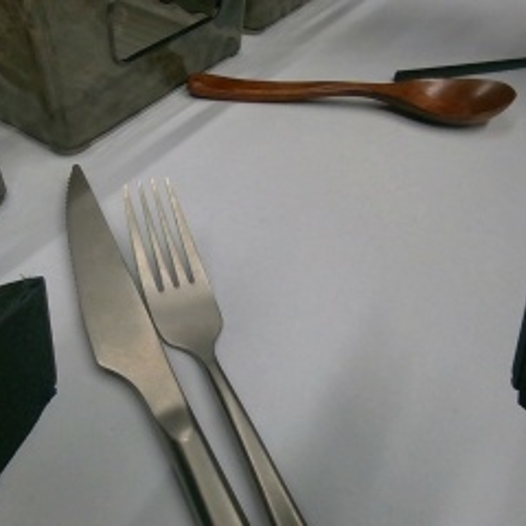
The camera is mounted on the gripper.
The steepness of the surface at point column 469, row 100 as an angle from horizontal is 19 degrees.
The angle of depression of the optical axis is 49 degrees.
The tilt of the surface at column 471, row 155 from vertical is 90 degrees.
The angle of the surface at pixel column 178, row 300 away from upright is 89 degrees.
